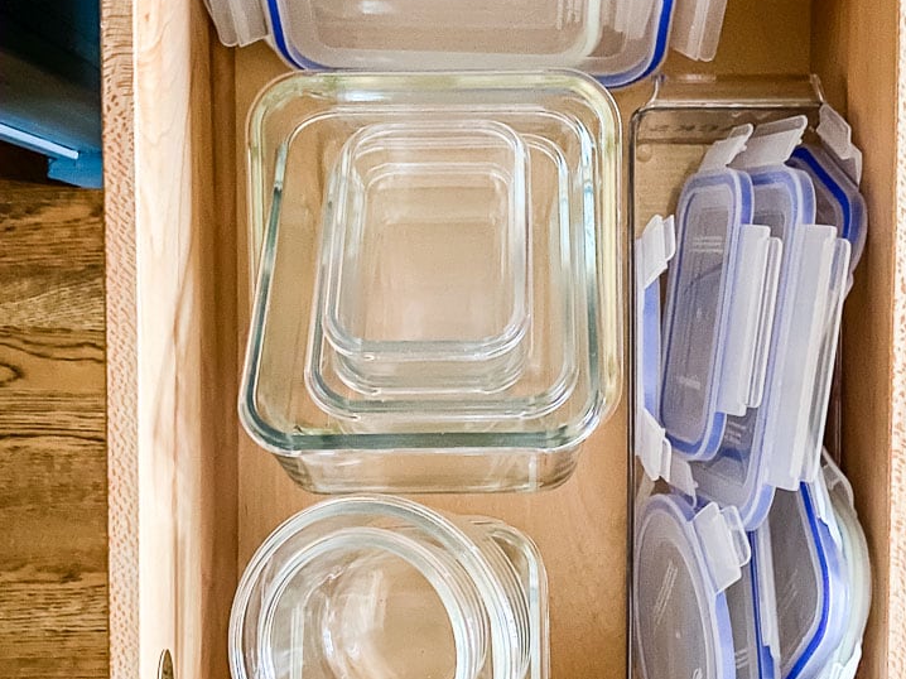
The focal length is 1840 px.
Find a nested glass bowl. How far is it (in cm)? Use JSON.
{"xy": [393, 667], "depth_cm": 83.3}
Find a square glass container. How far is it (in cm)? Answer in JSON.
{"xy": [558, 289], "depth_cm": 83.7}
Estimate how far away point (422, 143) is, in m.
0.852
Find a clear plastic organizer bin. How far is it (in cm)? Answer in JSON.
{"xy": [709, 377], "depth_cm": 83.9}
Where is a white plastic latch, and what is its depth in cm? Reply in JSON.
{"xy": [651, 326], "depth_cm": 89.9}
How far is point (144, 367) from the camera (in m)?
0.762
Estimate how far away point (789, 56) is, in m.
0.916
